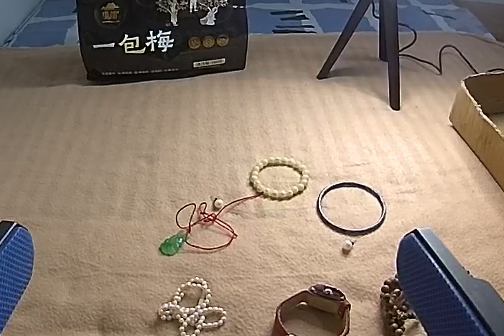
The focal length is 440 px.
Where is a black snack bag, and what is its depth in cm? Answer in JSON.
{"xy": [164, 22], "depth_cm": 59.6}
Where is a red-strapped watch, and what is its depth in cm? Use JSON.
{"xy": [314, 322], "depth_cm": 30.9}
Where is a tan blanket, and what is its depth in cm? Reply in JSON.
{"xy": [80, 151], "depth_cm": 49.5}
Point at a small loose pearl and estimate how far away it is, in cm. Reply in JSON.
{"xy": [347, 248], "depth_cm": 36.5}
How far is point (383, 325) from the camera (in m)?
0.299
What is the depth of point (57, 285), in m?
0.341
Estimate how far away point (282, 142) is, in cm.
49.9
